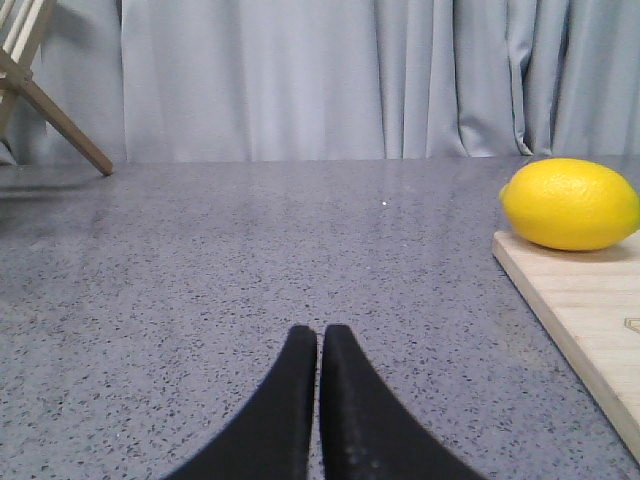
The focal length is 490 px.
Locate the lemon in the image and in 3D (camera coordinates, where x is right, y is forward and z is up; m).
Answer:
(571, 204), at (0.162, 0.321, 0.010)

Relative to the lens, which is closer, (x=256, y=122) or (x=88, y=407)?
(x=88, y=407)

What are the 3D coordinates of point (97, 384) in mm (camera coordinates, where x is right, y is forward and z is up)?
(-116, 260, -86)

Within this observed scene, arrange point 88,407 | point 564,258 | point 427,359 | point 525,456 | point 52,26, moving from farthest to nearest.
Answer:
point 52,26 → point 564,258 → point 427,359 → point 88,407 → point 525,456

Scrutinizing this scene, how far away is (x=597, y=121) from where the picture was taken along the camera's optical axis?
2.285ft

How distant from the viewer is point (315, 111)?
0.694 meters

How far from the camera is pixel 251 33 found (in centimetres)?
66.9

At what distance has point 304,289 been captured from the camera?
350 millimetres

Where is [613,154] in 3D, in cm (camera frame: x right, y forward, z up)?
(41.9, 71.2, 9.3)

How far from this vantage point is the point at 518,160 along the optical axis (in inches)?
26.57

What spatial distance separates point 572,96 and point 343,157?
31.6cm

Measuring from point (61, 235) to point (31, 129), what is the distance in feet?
1.128

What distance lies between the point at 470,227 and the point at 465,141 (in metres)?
0.289

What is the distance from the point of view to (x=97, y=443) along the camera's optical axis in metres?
0.222

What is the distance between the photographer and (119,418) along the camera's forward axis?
0.237 meters

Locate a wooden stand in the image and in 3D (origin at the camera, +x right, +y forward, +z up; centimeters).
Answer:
(62, 122), at (-28.6, 55.1, 10.8)

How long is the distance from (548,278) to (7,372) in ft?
1.056

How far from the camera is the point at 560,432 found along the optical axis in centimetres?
22.1

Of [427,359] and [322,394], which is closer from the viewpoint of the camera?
[322,394]
